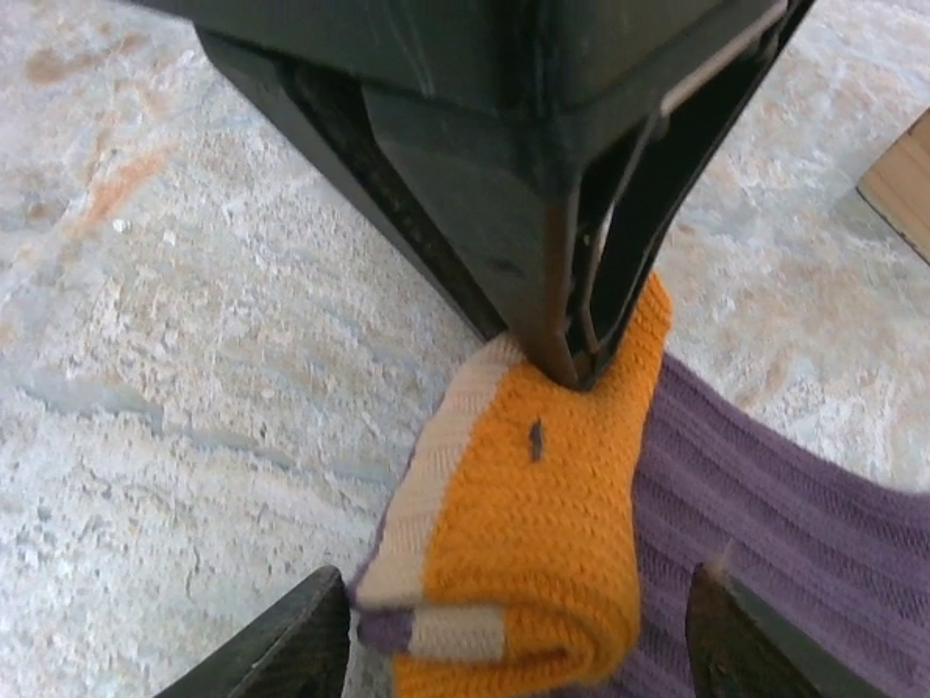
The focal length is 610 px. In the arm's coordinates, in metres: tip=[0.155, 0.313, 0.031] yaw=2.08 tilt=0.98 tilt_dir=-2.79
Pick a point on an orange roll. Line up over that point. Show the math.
Orange roll: pixel (539, 533)
Spot straight below the gripper: (518, 598)
Gap right in the picture ≈ 0.000 m
Gap up in the picture ≈ 0.008 m
Picture right, in the arm's axes = (cos(yaw), sin(yaw)) = (cos(2.08), sin(2.08)) = (-0.487, 0.873)
Picture up, in the arm's axes = (-sin(yaw), cos(yaw)) = (-0.873, -0.487)
Move = gap right · picture right + gap up · picture up = 0.000 · (-0.487, 0.873) + 0.008 · (-0.873, -0.487) = (-0.007, -0.004) m
Goal = tip + move = (0.155, 0.313) + (-0.007, -0.004) = (0.148, 0.309) m
Distance to move = √((-0.007)² + (-0.004)²) = 0.008 m
Lined up before the move (within 0.02 m)? 0.008 < 0.02, so yes
